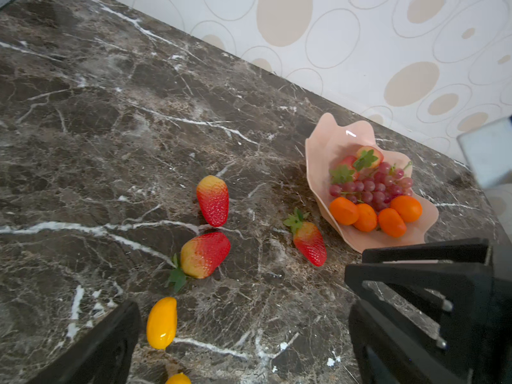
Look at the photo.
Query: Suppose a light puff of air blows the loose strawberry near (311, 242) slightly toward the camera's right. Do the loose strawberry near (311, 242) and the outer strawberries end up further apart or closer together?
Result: Further apart.
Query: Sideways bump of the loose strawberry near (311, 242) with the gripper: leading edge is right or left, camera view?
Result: Right.
